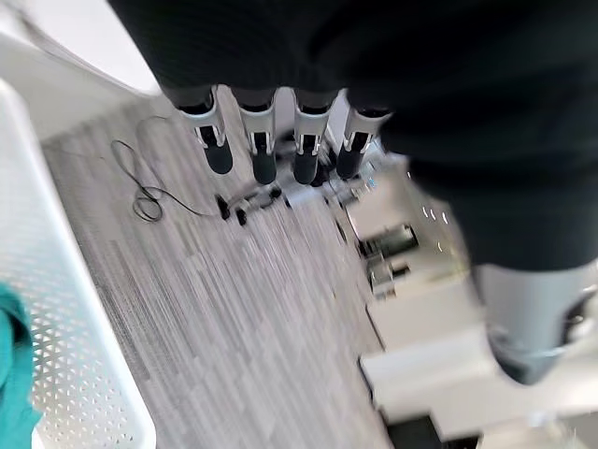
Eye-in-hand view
(1) distance from camera to the surface at (187, 254) in centimetres? Return JSON.
Solution: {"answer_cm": 104.2}
(2) How far is the surface at (134, 233) from where the picture was taken in centimetres? Return JSON.
Solution: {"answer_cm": 89.0}
(3) What's farther from the viewpoint: the surface at (521, 158) or the surface at (466, 235)? Return JSON.
Solution: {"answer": "surface at (466, 235)"}
(4) What distance is the surface at (546, 326) from the camera at in centimetres? Return JSON.
Solution: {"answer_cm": 10.0}
(5) Check whether the distance from the camera to the surface at (466, 207) exceeds 3.8cm. Return JSON.
Solution: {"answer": true}
(6) Distance from camera to the surface at (181, 258): does it exceed 200cm? Return JSON.
Solution: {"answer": false}
(7) Measure how far the surface at (466, 235) and the surface at (187, 254) are from each other. Give it in centimetres. Return JSON.
Solution: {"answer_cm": 106.4}
